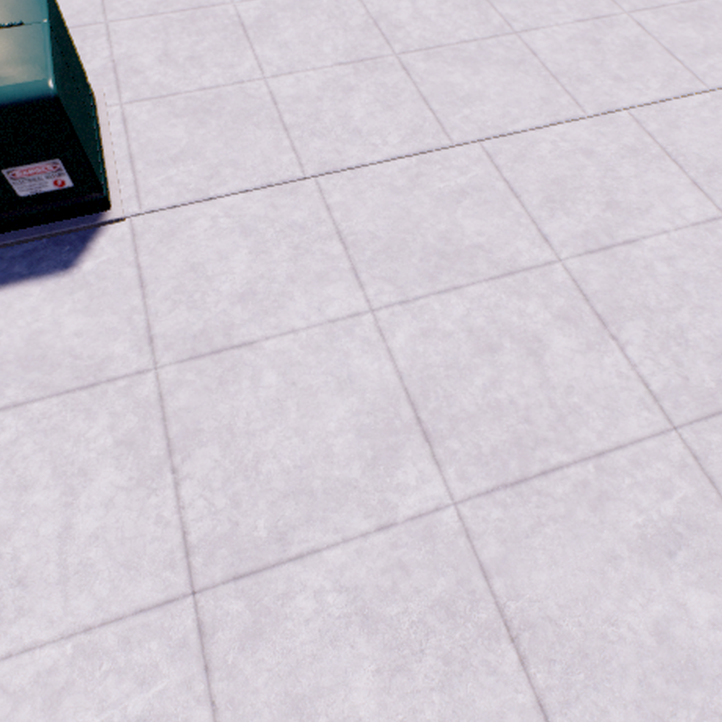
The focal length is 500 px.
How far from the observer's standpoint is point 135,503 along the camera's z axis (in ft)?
8.71

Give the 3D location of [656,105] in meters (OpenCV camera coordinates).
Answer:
(2.55, -2.24, 4.45)

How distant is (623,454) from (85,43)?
17.8 feet

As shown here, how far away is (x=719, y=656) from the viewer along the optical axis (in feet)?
8.89

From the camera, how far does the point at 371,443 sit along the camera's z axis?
2934 millimetres

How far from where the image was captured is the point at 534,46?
184 inches

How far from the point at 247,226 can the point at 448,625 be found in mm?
2689

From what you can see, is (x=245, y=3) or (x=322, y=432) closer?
(x=322, y=432)

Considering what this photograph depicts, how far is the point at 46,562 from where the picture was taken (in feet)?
8.18

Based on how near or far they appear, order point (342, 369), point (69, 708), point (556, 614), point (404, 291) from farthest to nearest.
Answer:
point (404, 291) > point (342, 369) > point (556, 614) > point (69, 708)

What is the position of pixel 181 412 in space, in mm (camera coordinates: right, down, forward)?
(-1057, 289, 2881)

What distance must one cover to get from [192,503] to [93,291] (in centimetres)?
156

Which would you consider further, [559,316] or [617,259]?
[617,259]

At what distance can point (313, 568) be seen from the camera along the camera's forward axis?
8.65 ft

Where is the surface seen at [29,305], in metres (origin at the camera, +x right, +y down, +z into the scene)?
(-2.17, -0.36, 3.05)

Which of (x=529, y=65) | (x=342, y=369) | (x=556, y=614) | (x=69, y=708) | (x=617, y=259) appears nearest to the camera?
(x=69, y=708)

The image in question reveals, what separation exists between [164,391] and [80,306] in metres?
0.85

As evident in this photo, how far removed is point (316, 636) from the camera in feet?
8.27

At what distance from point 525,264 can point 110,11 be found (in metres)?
4.58

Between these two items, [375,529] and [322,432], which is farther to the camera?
[322,432]

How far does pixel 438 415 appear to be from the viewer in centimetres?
305

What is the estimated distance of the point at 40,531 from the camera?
2545mm

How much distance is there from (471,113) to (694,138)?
6.03 ft
